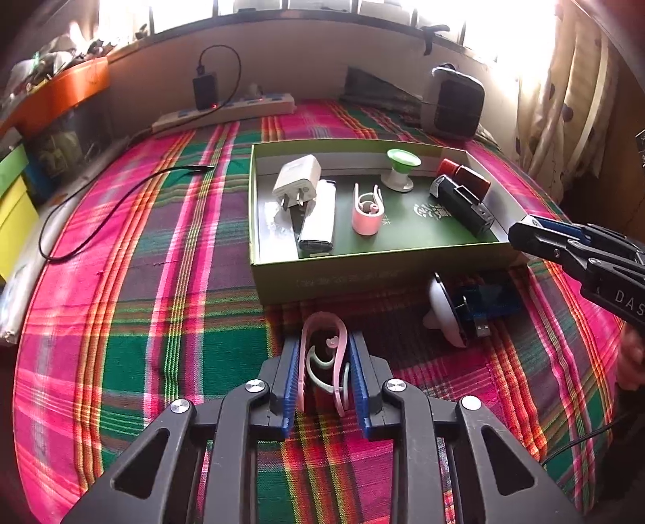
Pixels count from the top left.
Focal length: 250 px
Camera-to-pink clip at (322,354) range?
A) 119 millimetres
B) 59 millimetres
C) 29 millimetres
D) 14 millimetres
Answer: A)
More than 280 millimetres between the camera and the green box at (343,274)?
A) No
B) Yes
Answer: A)
Between the spot at (211,275) and the green-topped knob at (401,169), what's closest to the camera?
A) the green-topped knob at (401,169)
B) the spot at (211,275)
Answer: B)
Can you tell how far the power strip at (225,111) is from the camera?
A) 330 millimetres
B) 472 millimetres
Answer: A)
